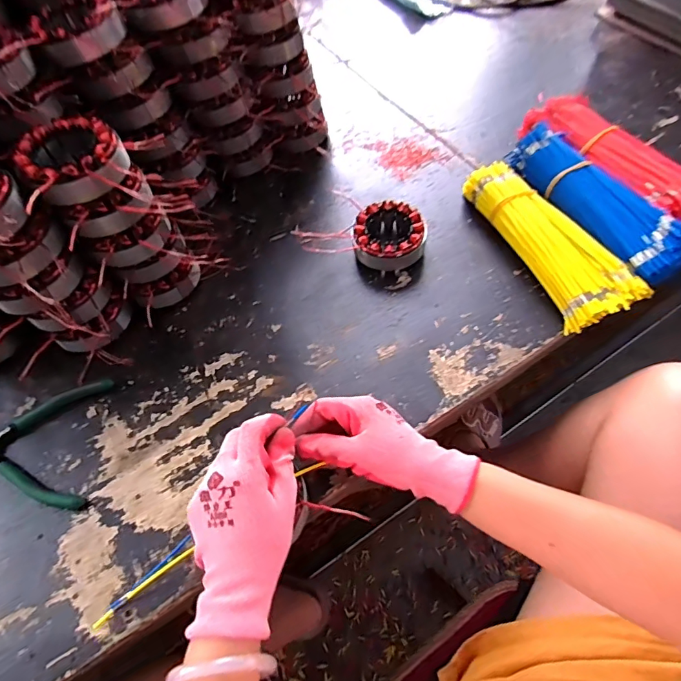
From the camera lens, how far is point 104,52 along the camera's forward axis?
0.490 meters

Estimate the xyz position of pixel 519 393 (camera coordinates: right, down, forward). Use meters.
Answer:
(0.409, 0.123, 1.024)

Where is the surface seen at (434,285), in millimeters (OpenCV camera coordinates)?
(112, -64, 540)

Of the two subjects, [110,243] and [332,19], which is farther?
[332,19]

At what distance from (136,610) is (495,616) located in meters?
0.366

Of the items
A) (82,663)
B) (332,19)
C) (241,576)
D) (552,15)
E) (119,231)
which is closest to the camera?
(241,576)

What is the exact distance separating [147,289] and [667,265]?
1.850ft

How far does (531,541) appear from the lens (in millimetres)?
332

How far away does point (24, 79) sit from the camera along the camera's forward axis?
1.506ft

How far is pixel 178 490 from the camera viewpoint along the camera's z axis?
1.427 feet

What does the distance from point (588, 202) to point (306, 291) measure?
0.347 m

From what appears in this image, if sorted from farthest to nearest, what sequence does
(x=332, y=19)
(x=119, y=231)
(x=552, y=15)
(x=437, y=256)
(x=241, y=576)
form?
(x=332, y=19) > (x=552, y=15) > (x=437, y=256) > (x=119, y=231) > (x=241, y=576)

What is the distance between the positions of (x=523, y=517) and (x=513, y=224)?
13.22 inches

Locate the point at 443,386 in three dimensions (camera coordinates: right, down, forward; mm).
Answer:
(107, 47, 465)

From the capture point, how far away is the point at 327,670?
0.793m

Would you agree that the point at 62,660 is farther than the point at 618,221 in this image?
No

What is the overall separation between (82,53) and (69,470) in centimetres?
39.7

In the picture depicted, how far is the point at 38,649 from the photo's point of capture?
0.369 m

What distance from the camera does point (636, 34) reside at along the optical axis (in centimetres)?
77.4

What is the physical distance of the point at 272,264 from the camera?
1.908ft

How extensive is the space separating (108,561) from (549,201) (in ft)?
1.954

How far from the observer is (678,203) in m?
0.509
